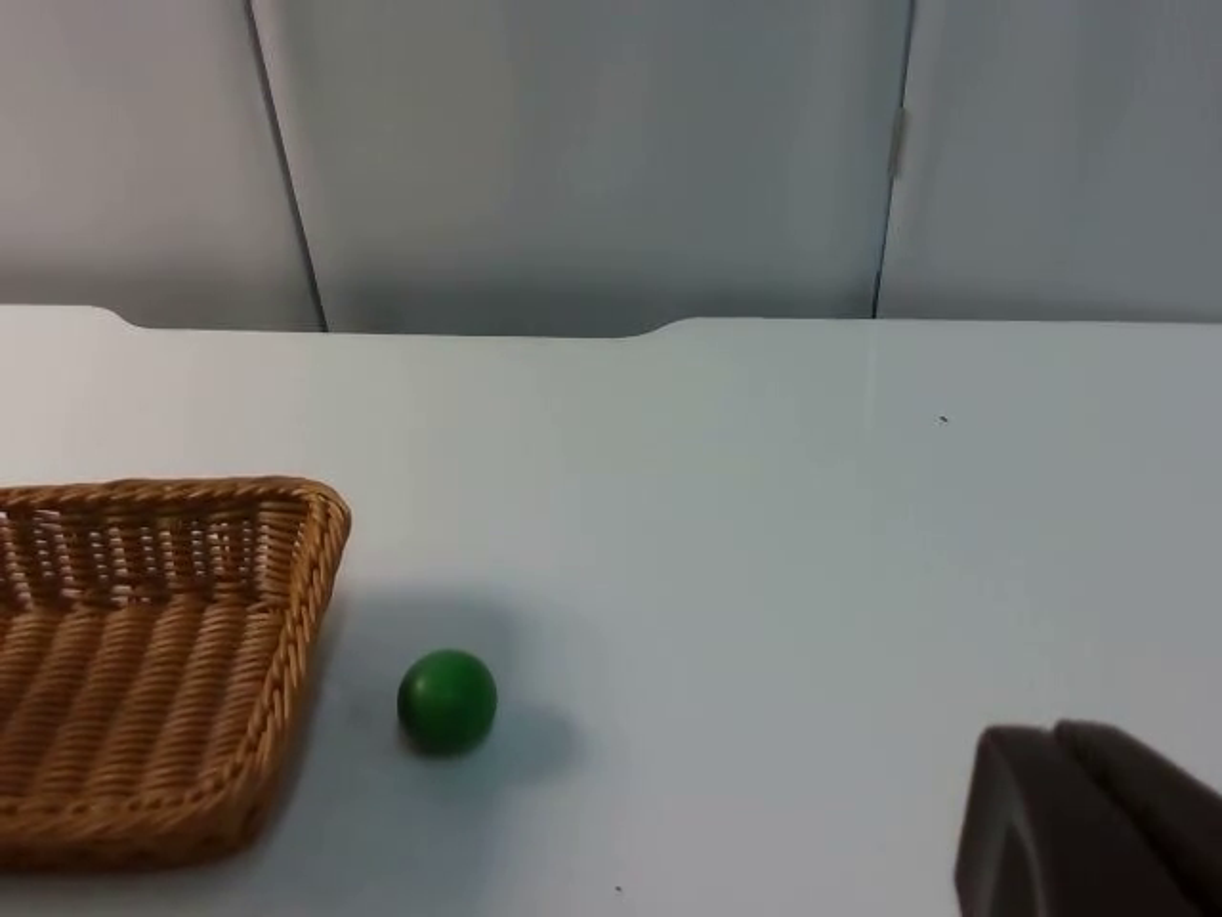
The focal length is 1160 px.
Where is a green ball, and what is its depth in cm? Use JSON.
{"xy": [447, 692], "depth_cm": 50.1}
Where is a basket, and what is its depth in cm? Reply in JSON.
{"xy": [163, 602], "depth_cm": 57.7}
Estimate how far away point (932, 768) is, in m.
0.499
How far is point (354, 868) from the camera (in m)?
0.472
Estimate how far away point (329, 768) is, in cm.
51.1
